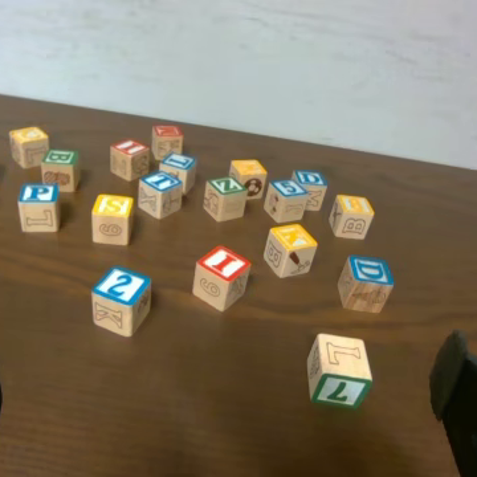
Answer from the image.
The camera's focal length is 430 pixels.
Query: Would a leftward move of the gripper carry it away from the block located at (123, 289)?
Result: no
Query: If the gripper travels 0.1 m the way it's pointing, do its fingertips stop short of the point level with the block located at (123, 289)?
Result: yes
